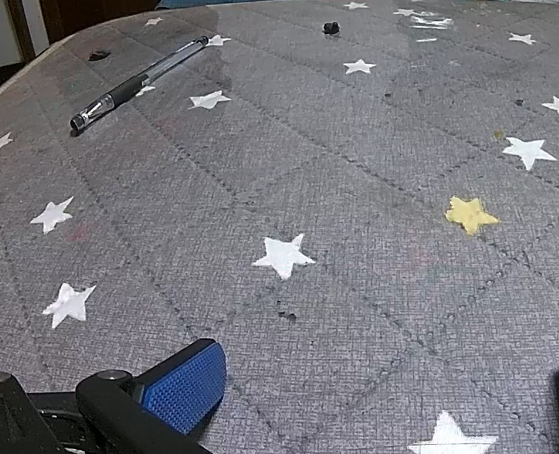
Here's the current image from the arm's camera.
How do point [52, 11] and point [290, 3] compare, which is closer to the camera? point [290, 3]
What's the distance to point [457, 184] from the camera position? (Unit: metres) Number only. 0.223
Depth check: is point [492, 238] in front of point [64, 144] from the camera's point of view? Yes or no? Yes
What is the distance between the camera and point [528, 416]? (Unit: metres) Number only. 0.132
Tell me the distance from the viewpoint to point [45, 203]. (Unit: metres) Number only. 0.261
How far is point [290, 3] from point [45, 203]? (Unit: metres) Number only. 0.329
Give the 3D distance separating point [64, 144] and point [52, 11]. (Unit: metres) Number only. 2.269
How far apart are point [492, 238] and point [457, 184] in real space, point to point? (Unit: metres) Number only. 0.038
